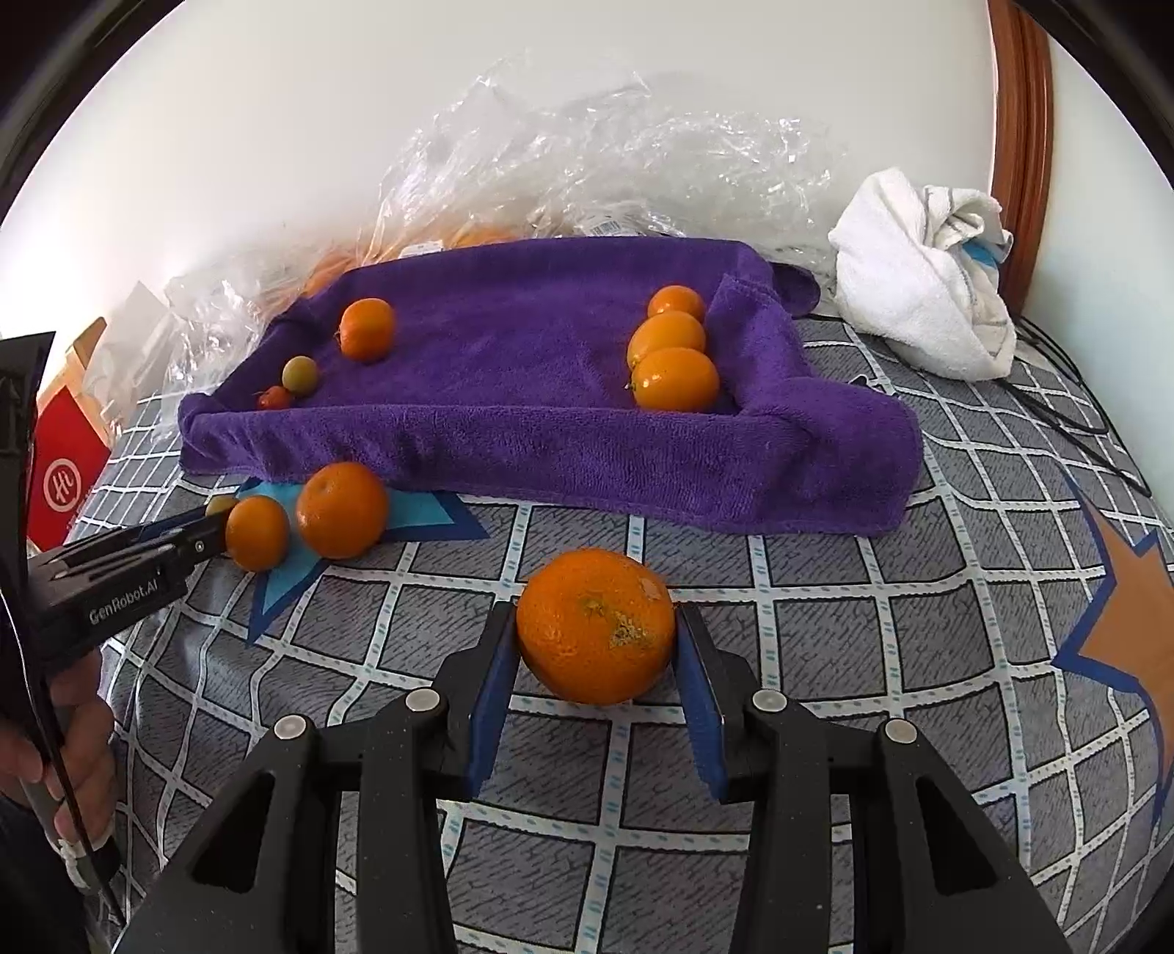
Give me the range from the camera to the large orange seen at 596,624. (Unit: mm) Looks like 98 millimeters.
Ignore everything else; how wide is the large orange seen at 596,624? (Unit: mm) My estimate is 38 millimeters.
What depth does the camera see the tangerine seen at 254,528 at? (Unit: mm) 150 millimeters.
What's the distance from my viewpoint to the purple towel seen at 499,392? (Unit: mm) Roughly 216 millimeters.
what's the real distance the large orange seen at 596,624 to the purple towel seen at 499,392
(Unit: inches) 6.0 inches
